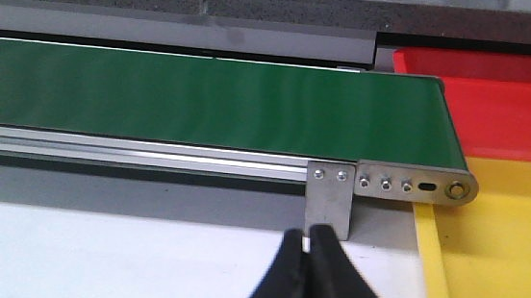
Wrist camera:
Question: is the yellow tray at (520, 260) more right than the gripper fingers
Yes or no?
Answer: yes

Question: Is the green conveyor belt at (110, 92) on the gripper's right or left side?
Answer: Relative to the end effector, the green conveyor belt at (110, 92) falls on the left.

Question: With 40 cm more along my pointing direction, would I still be short of the green conveyor belt at (110, 92)? Yes or no?
Answer: no

Question: I need the approach-axis distance from the fingertips to the yellow tray at (520, 260). Use centimeters.
Answer: The remaining forward travel before the fingers are even with the yellow tray at (520, 260) is 19.2 cm.

